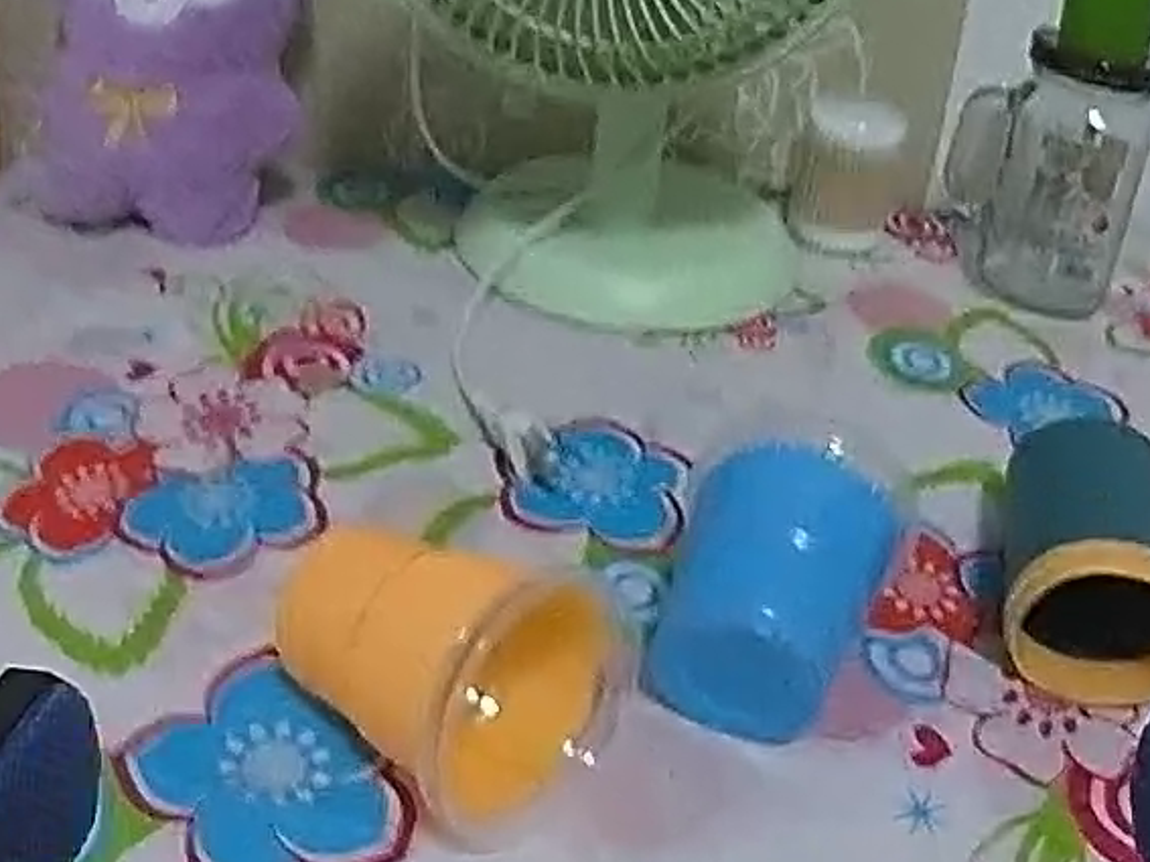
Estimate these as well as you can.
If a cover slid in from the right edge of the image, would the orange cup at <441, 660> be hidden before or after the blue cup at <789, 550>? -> after
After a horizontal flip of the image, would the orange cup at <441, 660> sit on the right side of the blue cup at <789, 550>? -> yes
